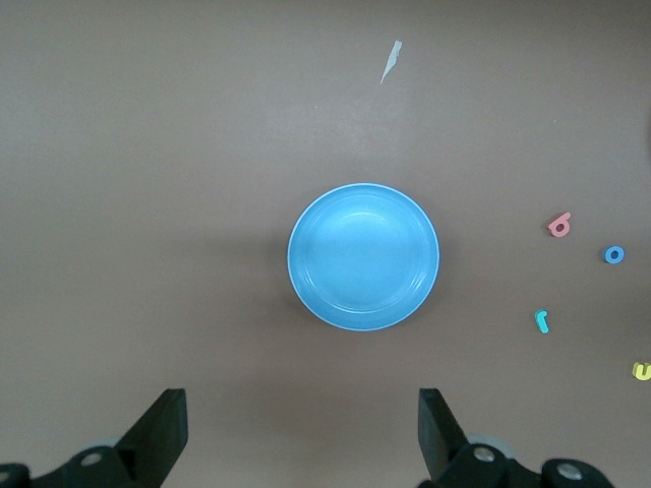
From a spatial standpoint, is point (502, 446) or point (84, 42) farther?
point (502, 446)

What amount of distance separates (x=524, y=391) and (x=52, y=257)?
2.292ft

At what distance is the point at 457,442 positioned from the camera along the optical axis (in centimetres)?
11.4

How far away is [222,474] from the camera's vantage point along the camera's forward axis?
601 mm

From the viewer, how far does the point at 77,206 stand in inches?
20.78

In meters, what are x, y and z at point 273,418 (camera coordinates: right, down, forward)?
(-0.083, 0.252, 0.583)

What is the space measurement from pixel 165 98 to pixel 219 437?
488 mm

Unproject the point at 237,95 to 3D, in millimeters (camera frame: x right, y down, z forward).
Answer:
(-116, -196, 501)

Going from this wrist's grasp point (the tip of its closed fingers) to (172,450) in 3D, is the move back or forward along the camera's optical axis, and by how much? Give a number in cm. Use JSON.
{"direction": "back", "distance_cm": 2.9}

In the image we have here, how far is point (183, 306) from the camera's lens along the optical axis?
0.553 m

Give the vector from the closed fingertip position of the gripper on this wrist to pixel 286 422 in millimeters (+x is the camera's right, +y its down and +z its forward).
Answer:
(-53, 197, 420)

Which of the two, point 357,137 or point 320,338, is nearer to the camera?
point 357,137

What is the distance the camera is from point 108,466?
0.101m

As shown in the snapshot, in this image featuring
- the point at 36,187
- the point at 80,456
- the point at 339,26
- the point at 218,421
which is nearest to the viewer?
the point at 80,456

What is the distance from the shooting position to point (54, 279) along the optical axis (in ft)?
1.793

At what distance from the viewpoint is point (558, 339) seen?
558 mm

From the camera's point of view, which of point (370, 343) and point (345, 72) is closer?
point (345, 72)

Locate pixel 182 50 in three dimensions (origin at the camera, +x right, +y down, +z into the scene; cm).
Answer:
(-18.4, -24.9, 49.1)

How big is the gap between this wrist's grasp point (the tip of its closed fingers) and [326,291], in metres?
0.374

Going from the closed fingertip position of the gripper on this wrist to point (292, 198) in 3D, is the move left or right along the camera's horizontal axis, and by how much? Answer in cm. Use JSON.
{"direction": "left", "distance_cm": 3.8}

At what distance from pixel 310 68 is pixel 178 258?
0.306 metres

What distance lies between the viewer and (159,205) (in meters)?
0.527

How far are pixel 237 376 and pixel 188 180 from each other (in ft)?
0.938

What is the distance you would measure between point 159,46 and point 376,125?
29.1 cm

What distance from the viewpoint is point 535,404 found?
57.7 centimetres

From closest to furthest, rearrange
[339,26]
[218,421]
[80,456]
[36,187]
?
[80,456] < [339,26] < [36,187] < [218,421]

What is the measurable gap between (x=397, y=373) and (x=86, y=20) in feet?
2.028
